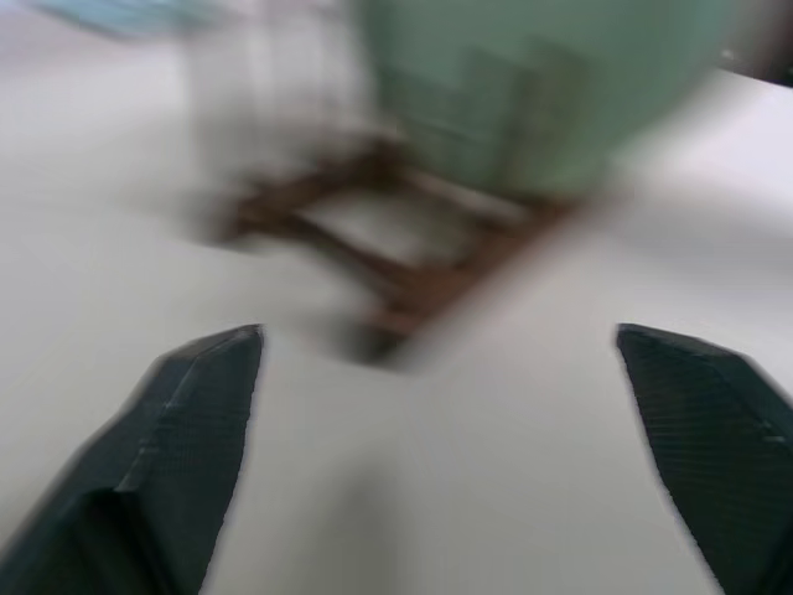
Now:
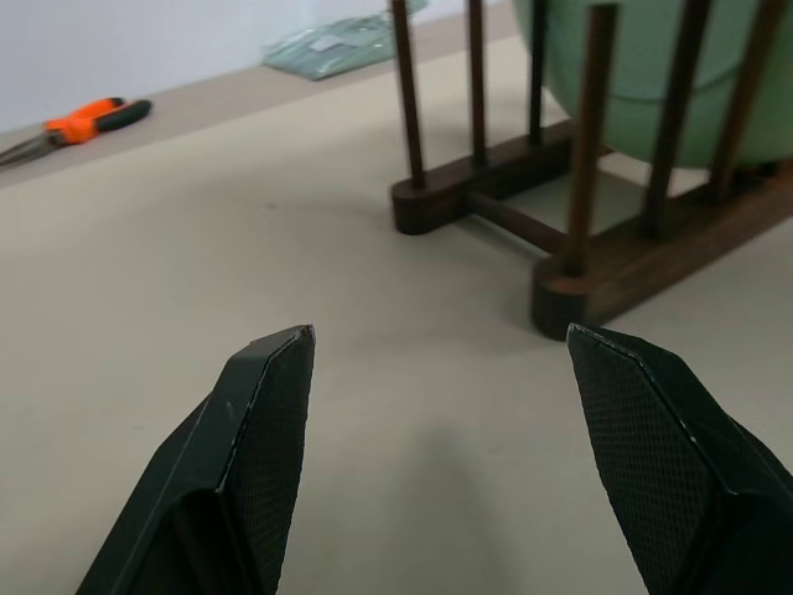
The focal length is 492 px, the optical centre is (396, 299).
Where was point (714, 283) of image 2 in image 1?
[496, 300]
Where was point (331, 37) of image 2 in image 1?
out of view
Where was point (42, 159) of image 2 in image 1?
out of view
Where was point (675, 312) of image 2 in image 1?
[467, 329]
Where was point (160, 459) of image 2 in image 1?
on the gripper
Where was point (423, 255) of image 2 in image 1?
[235, 270]
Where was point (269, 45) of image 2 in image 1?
out of view
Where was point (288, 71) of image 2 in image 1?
[59, 16]
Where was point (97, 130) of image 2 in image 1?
out of view
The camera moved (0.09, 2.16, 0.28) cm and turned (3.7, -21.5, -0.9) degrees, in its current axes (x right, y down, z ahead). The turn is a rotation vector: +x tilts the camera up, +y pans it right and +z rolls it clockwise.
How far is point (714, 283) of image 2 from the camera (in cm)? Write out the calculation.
Match in image 1: (496, 300)
Lens distortion: small
With the camera's turn undone = (496, 300) rotated by (-3.7, 21.5, 0.9) degrees = (716, 339)
Disparity in y = 339 - 283 = 56 px
Pixels from centre = 339 - 299 = 40 px
Depth = (focal length * move down - pixels from centre * move ahead) / disparity = (492 * 2.16 - 40 * 0.28) / 56 = (1062.72 - 11.2) / 56 = 1051.52 / 56 = 18.8 cm
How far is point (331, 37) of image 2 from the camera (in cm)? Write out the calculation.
Match in image 1: out of view, so can't triangulate
Estimated depth ≈ 62.5 cm
